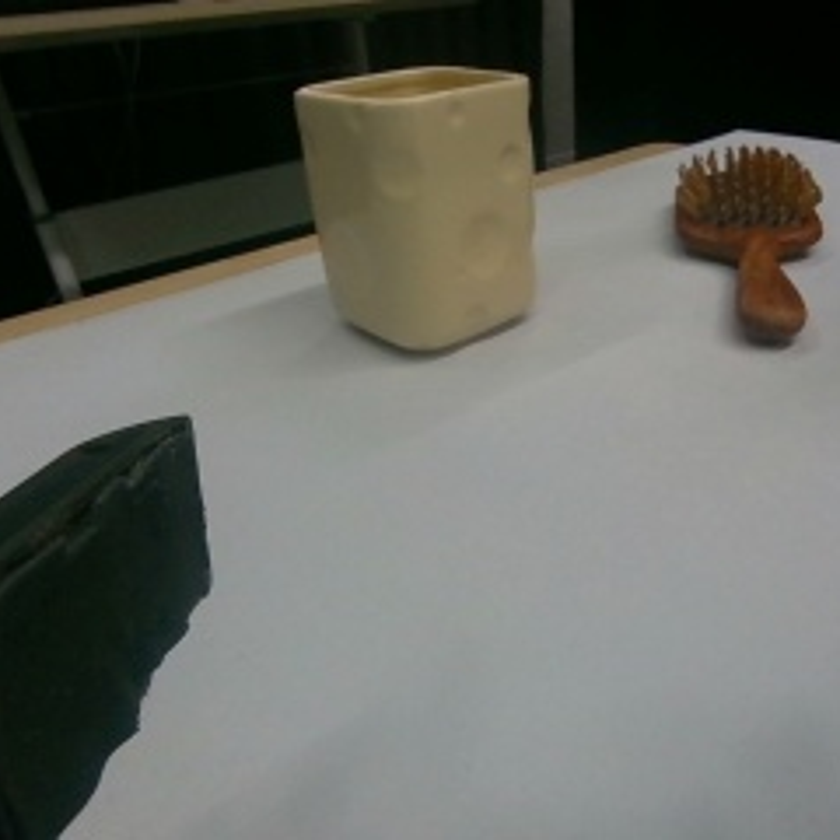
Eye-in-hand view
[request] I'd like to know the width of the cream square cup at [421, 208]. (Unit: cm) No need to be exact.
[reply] Roughly 10 cm.
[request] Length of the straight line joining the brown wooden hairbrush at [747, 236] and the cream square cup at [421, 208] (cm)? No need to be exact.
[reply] Roughly 20 cm.
